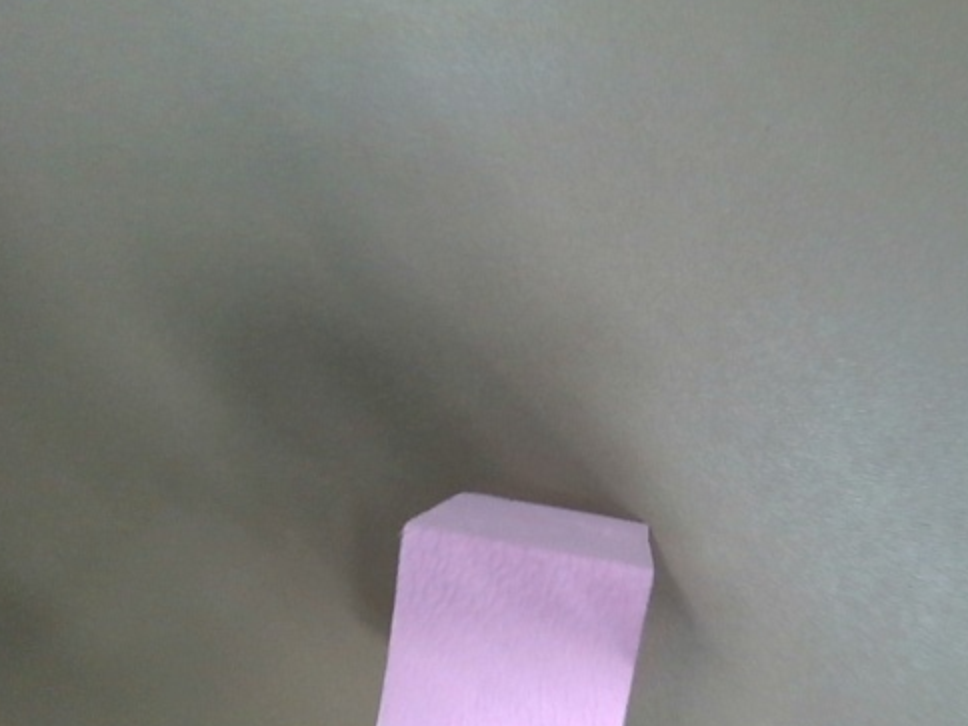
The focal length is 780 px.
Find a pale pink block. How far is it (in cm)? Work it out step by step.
Location: (521, 603)
Opposite edges: (393, 623), (633, 666)
Size in pixels = √((633 − 393)² + (666 − 623)²) = 244 px
Actual size ≈ 5.8 cm
Depth = focal length × actual size ÷ size in pixels = 780 × 5.8 ÷ 244 = 18.5 cm
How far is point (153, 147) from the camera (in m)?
0.237
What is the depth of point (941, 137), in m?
0.223
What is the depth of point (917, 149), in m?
0.224
